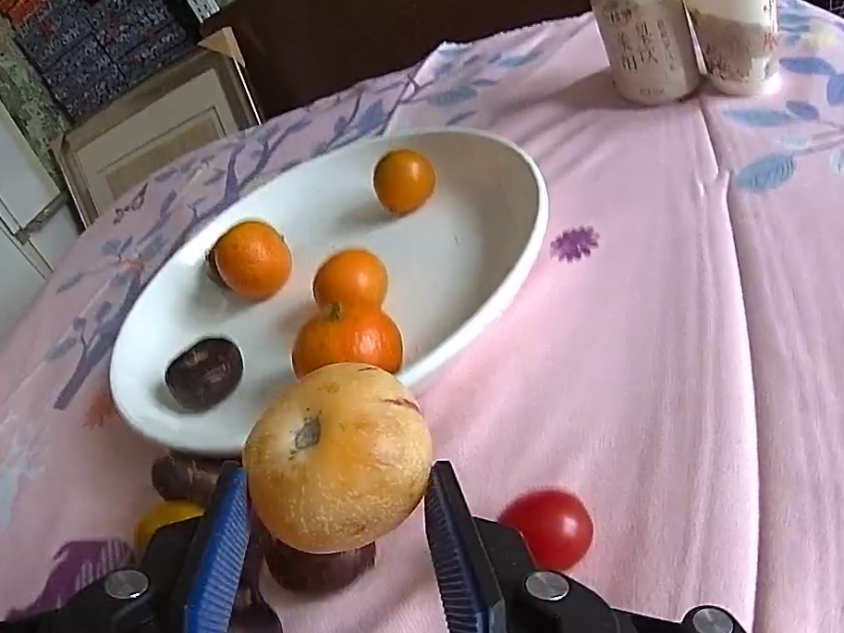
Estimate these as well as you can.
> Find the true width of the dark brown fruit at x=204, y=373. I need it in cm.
4.1
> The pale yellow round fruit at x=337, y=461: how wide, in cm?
4.2
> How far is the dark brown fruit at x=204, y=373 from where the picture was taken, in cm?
27.4
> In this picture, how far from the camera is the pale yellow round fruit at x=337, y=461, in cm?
11.2
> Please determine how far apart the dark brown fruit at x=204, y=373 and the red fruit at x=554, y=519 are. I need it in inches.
7.2
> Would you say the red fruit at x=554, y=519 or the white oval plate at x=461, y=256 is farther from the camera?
white oval plate
